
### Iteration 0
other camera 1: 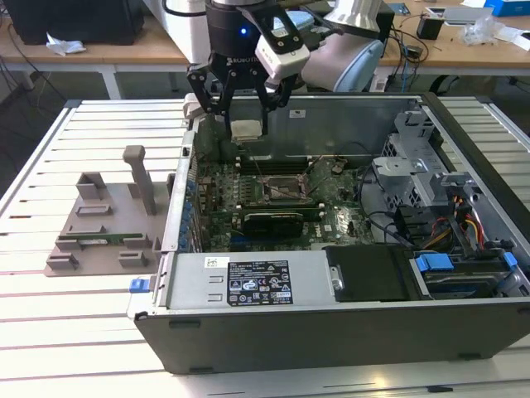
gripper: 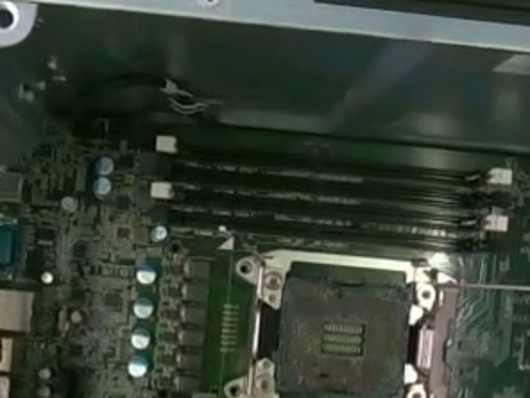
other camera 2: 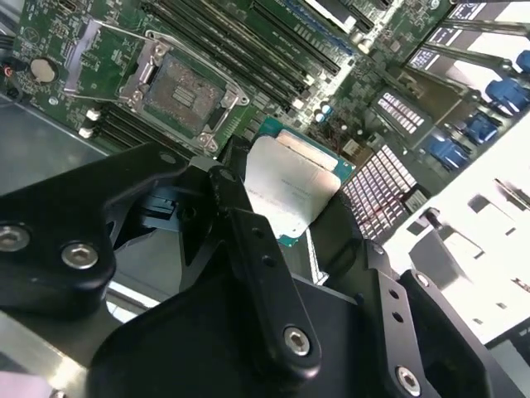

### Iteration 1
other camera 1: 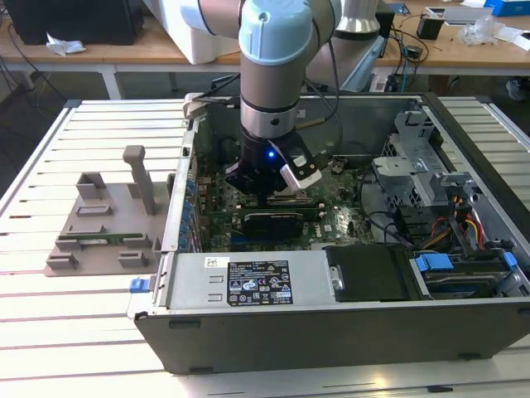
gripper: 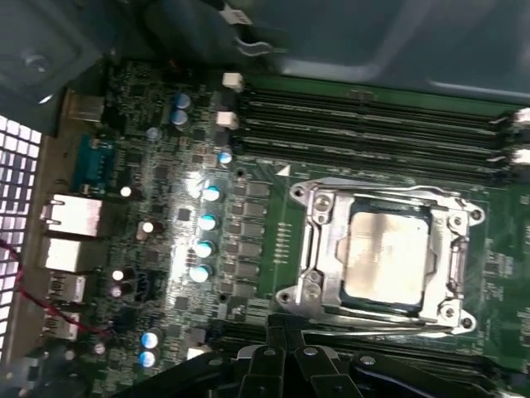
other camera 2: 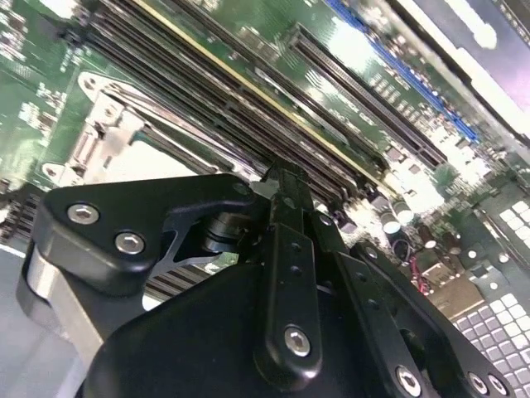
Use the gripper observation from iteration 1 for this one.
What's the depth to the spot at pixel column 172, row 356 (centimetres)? 17.2 centimetres, roughly.
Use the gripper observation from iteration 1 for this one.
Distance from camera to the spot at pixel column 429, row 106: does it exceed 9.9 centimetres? Yes.
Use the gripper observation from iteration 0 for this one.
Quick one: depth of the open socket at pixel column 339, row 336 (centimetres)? 32.6 centimetres or so.
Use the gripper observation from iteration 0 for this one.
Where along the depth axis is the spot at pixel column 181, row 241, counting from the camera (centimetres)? Around 32.3 centimetres.
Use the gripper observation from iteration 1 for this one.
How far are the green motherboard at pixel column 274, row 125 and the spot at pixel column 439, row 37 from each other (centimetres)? About 8.6 centimetres, straight-line.
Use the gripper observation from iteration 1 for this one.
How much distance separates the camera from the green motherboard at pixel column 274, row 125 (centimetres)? The green motherboard at pixel column 274, row 125 sits about 18.0 centimetres away.
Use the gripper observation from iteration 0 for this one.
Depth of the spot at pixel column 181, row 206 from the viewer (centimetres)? It's roughly 32.3 centimetres from the lens.
